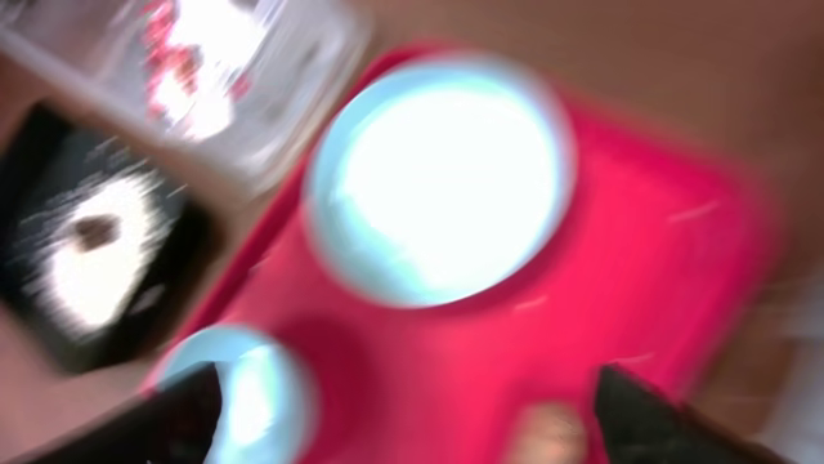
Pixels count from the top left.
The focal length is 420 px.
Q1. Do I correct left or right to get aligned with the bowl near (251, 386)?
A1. Left.

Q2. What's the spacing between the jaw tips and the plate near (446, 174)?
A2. 23.5 cm.

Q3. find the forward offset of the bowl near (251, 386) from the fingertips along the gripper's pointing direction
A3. 16.7 cm.

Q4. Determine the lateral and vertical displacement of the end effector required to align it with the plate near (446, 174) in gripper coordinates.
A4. 2.7 cm right; 2.1 cm down.

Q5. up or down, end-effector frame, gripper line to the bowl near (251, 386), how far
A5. 16.8 cm down.

